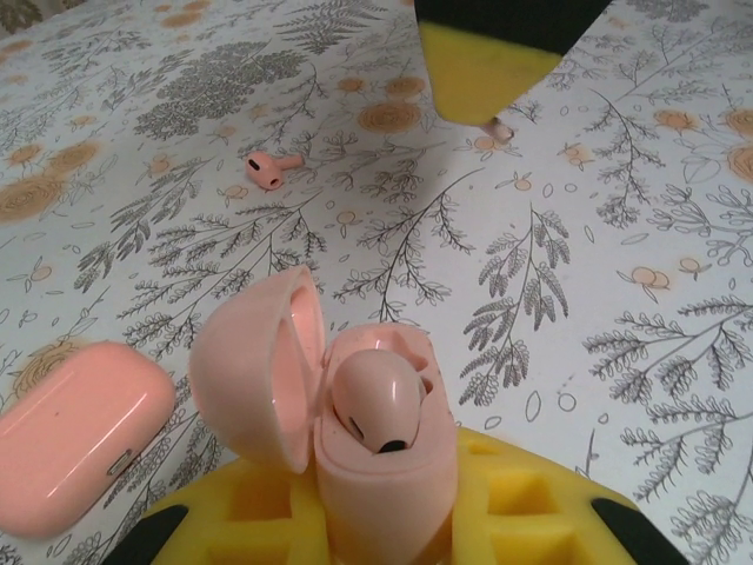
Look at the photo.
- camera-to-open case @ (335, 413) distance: 68 millimeters
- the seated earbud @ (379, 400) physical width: 13 millimeters
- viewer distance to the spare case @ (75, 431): 138 millimeters
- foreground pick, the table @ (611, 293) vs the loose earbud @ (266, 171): the table
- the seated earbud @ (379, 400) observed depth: 61 millimeters
